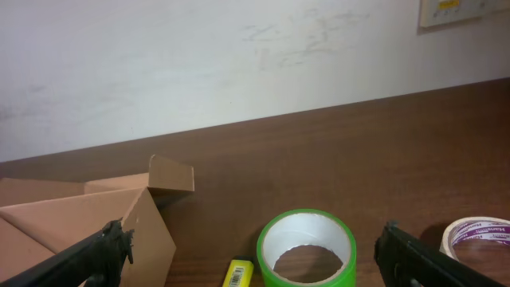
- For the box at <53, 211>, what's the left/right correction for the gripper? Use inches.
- 9.1 in to the left.
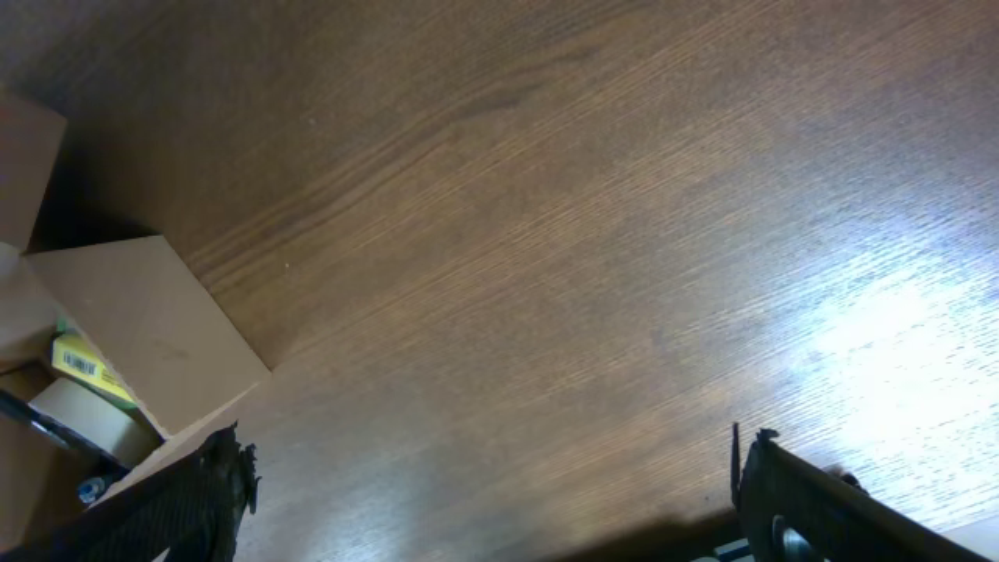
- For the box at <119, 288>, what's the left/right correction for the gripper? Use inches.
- 9.6 in to the left.
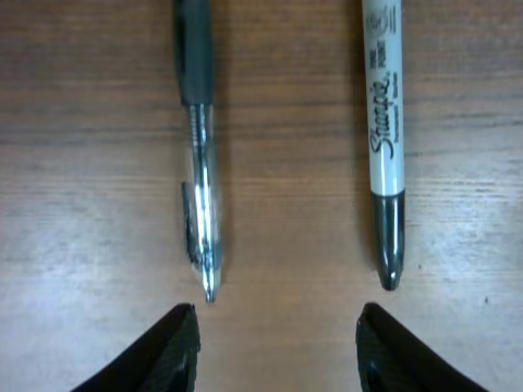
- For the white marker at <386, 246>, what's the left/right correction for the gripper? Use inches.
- 1.6 in to the right.
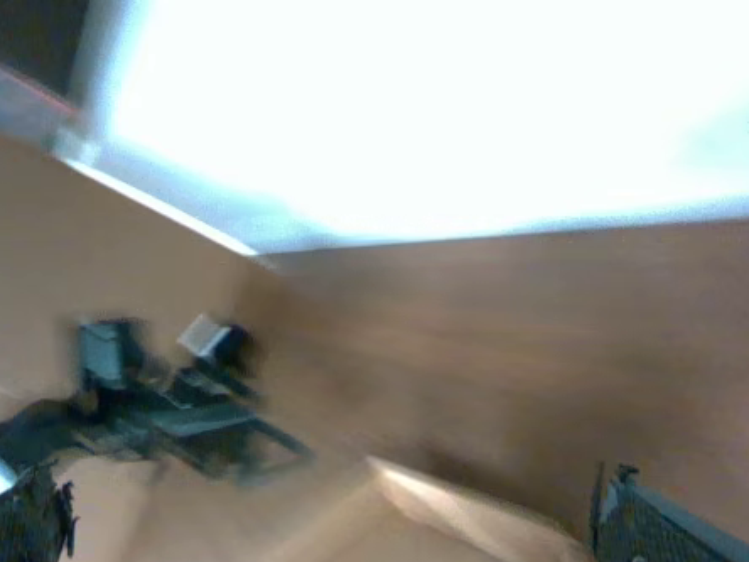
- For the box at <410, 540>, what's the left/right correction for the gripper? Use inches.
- 2.3 in to the right.
